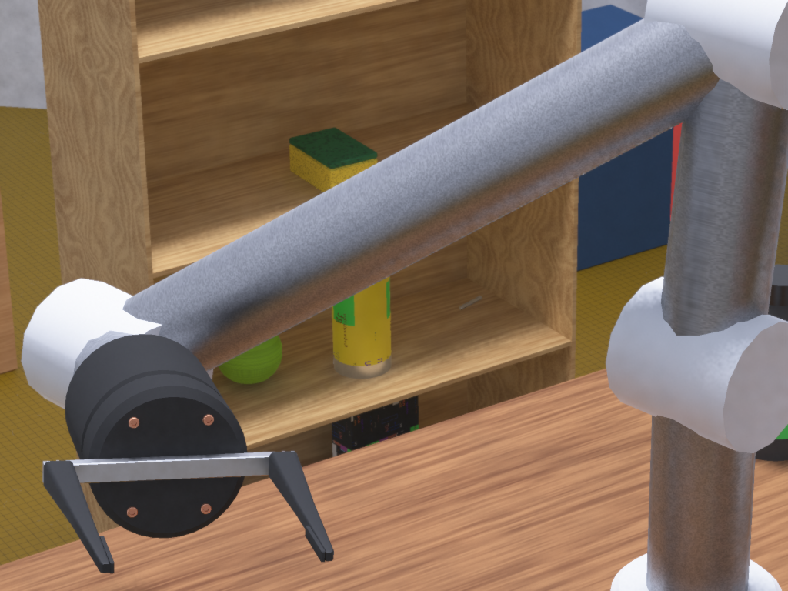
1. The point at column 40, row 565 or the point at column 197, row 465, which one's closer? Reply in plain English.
The point at column 197, row 465 is the nearer one.
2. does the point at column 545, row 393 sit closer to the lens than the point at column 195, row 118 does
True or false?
true
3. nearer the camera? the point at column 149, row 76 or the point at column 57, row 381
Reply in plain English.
It's the point at column 57, row 381.
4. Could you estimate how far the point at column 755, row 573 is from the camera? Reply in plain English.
The depth is 1.24 m.
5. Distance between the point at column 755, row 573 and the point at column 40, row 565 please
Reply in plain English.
Estimated: 0.40 m.
